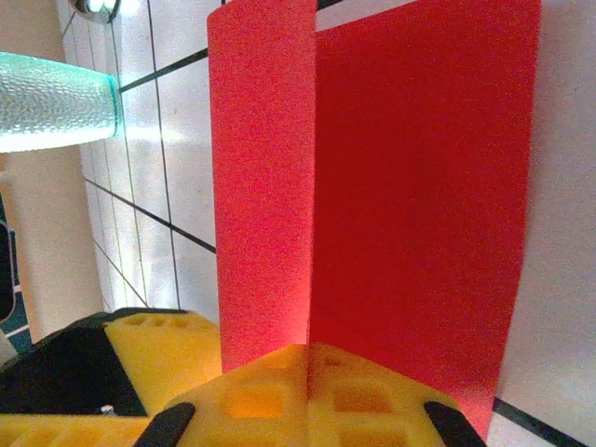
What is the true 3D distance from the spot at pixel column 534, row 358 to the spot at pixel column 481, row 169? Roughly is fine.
4 centimetres
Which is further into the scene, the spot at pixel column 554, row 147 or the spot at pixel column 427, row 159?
The spot at pixel column 427, row 159
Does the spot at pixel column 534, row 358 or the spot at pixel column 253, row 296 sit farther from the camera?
The spot at pixel column 253, row 296
